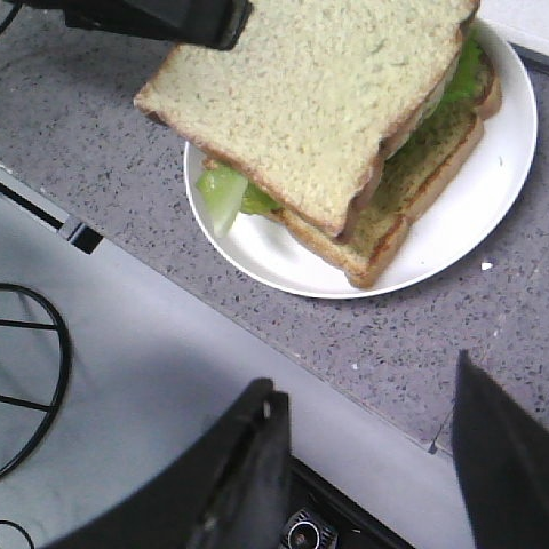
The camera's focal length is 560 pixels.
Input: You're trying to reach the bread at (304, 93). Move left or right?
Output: Left.
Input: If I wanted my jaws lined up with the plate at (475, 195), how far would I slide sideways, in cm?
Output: 5.4 centimetres to the right.
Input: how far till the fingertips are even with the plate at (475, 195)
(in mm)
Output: 175 millimetres.
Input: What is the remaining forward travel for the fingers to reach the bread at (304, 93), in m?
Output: 0.152 metres.
